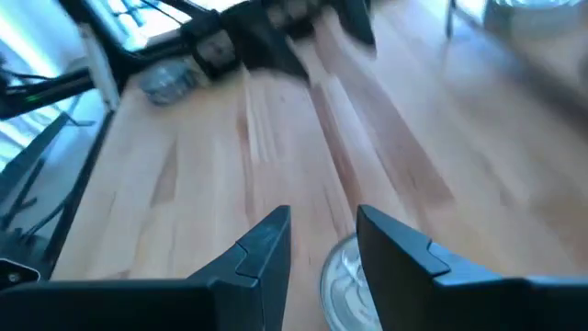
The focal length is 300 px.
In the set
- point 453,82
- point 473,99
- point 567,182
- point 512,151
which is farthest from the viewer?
point 453,82

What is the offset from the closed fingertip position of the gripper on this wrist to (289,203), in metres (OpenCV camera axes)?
(-0.021, 0.018, 0.183)

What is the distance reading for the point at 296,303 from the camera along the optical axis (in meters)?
0.230

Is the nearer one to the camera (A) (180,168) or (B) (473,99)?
(B) (473,99)

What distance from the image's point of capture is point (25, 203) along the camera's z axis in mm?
1724

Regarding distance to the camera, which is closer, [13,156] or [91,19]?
[91,19]

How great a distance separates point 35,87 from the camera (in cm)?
58.3

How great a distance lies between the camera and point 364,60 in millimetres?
416

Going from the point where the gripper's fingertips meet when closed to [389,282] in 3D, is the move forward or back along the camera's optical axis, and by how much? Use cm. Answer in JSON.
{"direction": "back", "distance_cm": 3.2}

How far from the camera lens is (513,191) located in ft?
0.806

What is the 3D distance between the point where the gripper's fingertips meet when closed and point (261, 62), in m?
0.167

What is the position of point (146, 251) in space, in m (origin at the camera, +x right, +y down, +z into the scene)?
(-0.153, 0.084, 0.296)

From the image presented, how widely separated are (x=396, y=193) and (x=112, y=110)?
0.479m

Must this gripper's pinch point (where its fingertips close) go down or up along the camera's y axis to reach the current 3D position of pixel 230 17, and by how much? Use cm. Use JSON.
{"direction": "up", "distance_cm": 12.3}

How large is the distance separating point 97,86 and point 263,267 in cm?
57.2

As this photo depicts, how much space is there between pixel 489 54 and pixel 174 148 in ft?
1.353

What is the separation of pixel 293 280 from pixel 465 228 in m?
0.143

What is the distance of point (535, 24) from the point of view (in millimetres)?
283

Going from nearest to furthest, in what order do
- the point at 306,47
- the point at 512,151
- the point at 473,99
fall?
the point at 512,151 < the point at 473,99 < the point at 306,47

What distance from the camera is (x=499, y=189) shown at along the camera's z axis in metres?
0.249

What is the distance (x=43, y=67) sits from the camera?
2.704 meters

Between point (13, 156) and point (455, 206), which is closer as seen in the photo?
point (455, 206)

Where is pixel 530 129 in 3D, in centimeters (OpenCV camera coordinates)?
(21.7, -3.5, 28.0)

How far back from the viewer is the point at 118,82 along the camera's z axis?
1.795 feet

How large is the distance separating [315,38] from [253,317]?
0.499 metres

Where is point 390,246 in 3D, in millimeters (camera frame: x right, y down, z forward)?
(23, 20, 76)

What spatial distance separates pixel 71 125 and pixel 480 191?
8.781ft
